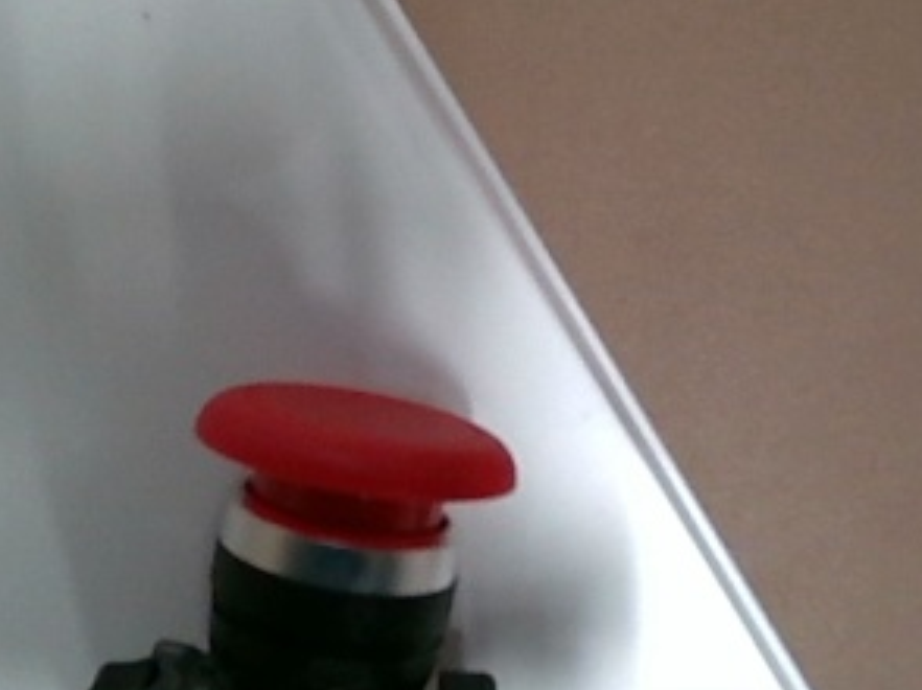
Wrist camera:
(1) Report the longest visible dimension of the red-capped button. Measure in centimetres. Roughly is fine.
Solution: 4
